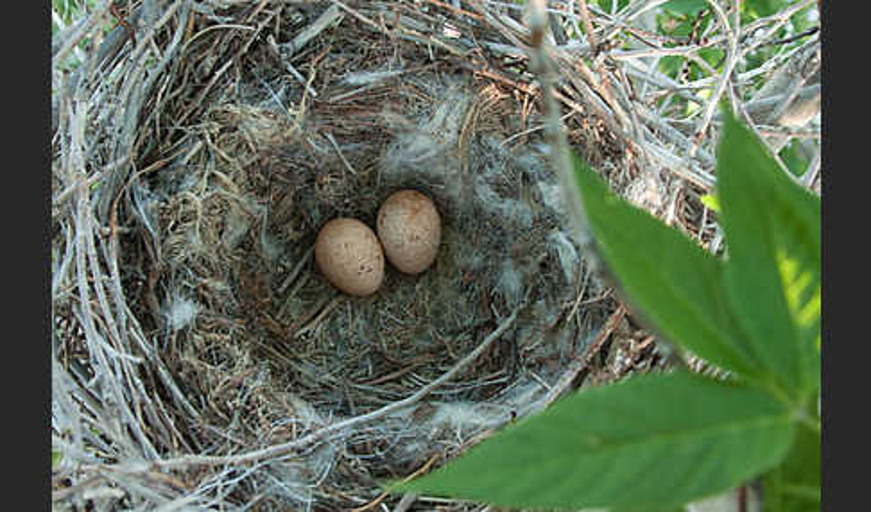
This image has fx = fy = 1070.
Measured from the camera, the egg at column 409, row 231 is 50.2 cm away.
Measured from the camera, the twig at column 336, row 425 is 41.3 cm away.
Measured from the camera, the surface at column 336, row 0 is 44.8 cm away.
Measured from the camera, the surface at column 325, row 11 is 46.2 cm away.
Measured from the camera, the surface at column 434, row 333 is 50.5 cm away.
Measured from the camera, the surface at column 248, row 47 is 45.8 cm away.
